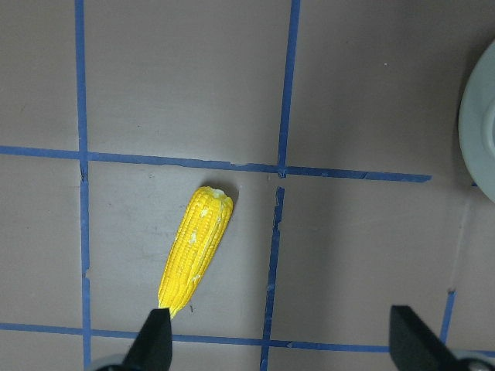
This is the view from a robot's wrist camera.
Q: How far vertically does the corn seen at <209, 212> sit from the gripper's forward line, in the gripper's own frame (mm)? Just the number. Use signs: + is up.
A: +2
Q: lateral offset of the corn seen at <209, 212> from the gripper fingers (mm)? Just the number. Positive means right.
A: -59
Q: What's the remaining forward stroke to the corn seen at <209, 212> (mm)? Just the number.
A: 240
